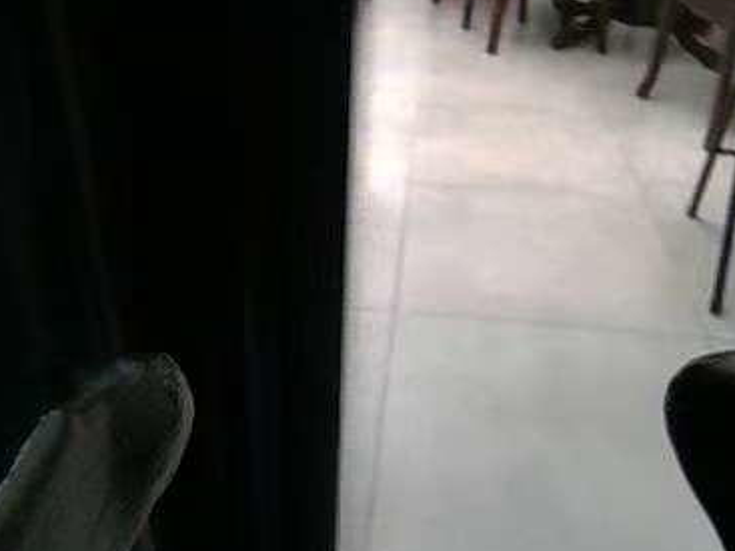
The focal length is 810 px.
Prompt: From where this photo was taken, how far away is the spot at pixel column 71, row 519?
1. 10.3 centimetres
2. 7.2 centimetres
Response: 2.

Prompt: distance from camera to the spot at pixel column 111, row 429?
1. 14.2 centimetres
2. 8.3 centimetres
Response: 2.

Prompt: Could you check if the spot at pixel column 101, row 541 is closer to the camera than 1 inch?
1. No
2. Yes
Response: 1.

